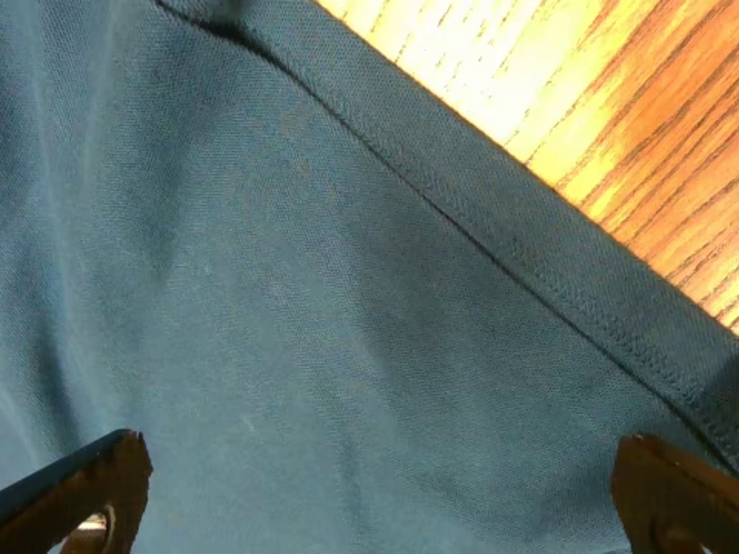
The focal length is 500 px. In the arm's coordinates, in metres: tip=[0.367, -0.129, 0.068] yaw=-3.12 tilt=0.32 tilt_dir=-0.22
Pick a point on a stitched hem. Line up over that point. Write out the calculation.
Stitched hem: at (570, 300)
Spot straight below the gripper: (452, 308)
Error right in the image ≈ 0.034 m
Error up in the image ≈ 0.007 m
Image right, in the arm's axes = (cos(yaw), sin(yaw)) = (cos(-3.12), sin(-3.12)) = (-1.000, -0.022)
Image up, in the arm's axes = (-sin(yaw), cos(yaw)) = (0.022, -1.000)
Move = error right × image right + error up × image up = 0.034 × (-1.000, -0.022) + 0.007 × (0.022, -1.000) = (-0.034, -0.008) m
Target = tip + move = (0.367, -0.129) + (-0.034, -0.008) = (0.333, -0.137) m
Length of the move = √((-0.034)² + (-0.008)²) = 0.035 m
Lined up before moving (within 0.02 m)? 0.035 ≥ 0.02, so no
